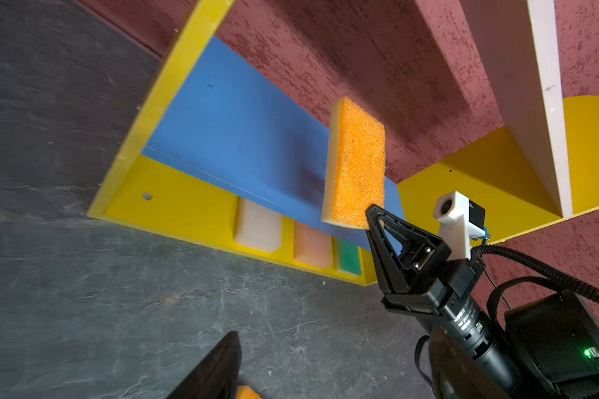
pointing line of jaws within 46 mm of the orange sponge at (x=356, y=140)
yes
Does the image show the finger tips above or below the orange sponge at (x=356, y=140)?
below
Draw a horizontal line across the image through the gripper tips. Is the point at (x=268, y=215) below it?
no
